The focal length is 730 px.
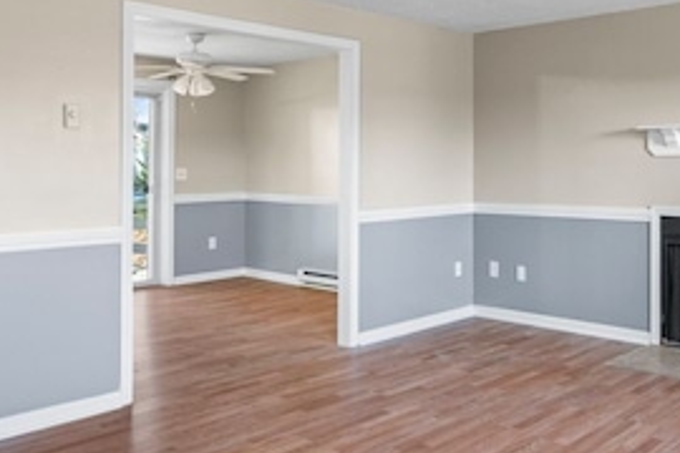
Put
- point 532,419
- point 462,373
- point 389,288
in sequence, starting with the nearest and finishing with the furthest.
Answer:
point 532,419
point 462,373
point 389,288

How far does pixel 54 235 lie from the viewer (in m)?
3.95

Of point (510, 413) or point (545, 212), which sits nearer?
point (510, 413)

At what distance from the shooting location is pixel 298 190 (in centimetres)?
797

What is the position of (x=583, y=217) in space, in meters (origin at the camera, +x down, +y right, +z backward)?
(-0.06, 1.83, -5.23)

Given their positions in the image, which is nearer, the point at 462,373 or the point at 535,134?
the point at 462,373

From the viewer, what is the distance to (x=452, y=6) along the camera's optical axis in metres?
4.87

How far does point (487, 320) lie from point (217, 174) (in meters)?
3.80

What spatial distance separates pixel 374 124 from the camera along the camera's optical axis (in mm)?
5303

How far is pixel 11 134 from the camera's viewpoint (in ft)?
12.5

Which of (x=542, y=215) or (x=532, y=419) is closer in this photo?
(x=532, y=419)

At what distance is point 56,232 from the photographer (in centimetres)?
397

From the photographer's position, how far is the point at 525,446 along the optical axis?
10.9 ft

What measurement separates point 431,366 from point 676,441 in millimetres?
1724

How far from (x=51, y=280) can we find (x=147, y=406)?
0.84 m

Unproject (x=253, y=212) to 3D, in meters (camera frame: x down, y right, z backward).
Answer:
(-0.18, -0.90, -8.53)

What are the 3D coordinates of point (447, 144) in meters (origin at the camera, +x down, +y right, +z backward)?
(-0.67, 0.89, -5.80)

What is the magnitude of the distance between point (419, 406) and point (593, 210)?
85.4 inches

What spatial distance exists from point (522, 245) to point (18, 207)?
3475mm

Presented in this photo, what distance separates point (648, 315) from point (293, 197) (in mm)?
4197

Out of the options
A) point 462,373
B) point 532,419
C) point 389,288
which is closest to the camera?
point 532,419

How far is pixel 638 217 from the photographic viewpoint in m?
4.89

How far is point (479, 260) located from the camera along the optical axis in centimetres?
600
